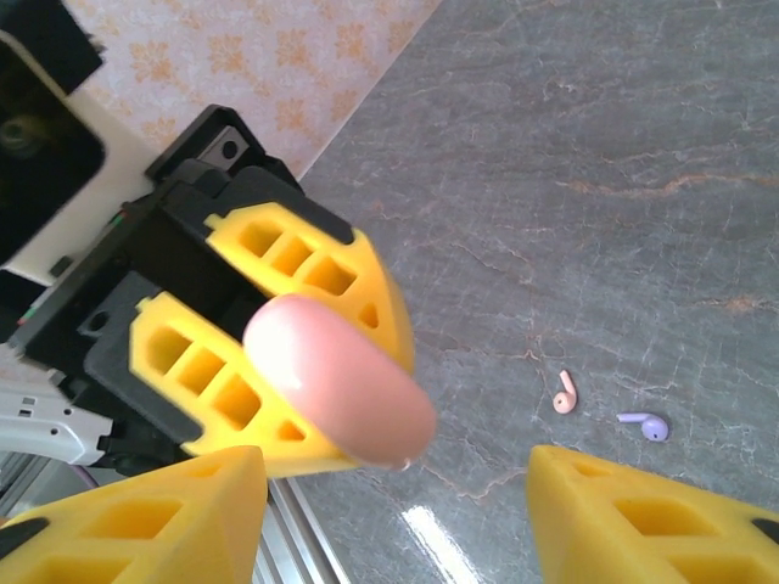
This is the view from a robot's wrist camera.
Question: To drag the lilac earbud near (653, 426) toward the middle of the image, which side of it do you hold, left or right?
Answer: left

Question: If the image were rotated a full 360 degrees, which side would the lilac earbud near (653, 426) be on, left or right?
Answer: right

